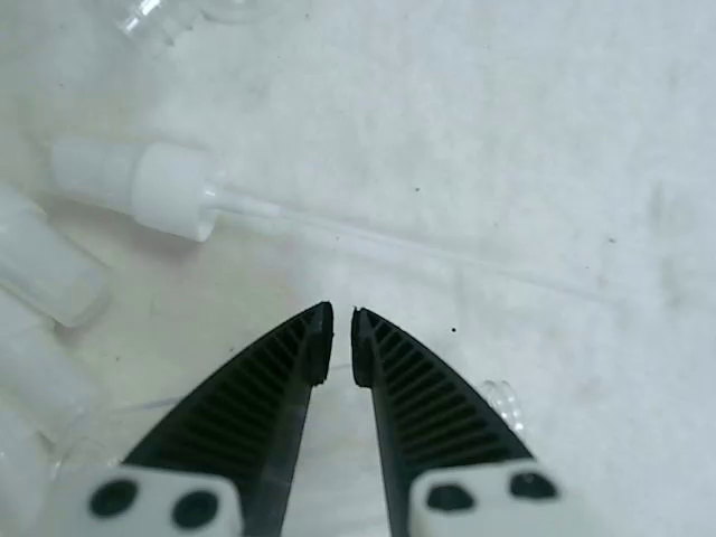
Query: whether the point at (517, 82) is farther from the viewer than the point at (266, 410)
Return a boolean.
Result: True
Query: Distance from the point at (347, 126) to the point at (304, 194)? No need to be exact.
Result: I get 3 cm.
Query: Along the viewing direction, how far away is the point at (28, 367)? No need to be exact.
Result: The point at (28, 367) sits about 16 cm away.
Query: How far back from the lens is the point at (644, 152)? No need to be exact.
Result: Roughly 18 cm.
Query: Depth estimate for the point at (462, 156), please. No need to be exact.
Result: The point at (462, 156) sits about 18 cm away.
